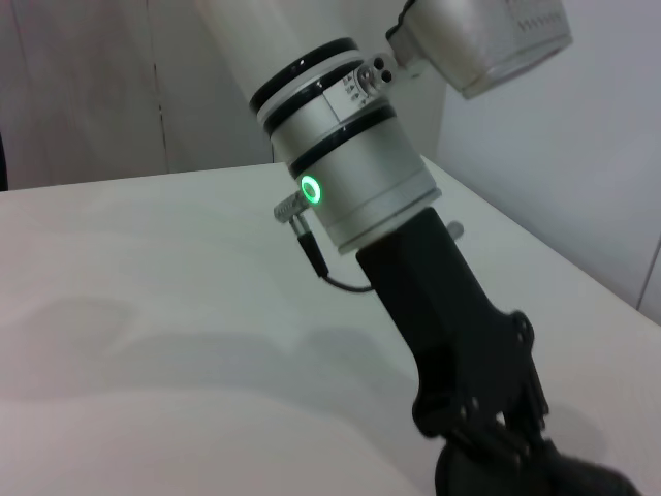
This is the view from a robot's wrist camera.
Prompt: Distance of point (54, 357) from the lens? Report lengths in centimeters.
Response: 44.8 centimeters.

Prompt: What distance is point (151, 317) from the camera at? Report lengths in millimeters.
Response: 494 millimeters.

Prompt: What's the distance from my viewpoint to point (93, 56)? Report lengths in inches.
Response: 50.7 inches.

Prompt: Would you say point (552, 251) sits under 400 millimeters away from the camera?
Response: No.

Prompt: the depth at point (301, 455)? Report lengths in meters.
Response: 0.384 meters.

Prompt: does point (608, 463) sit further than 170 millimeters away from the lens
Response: Yes.

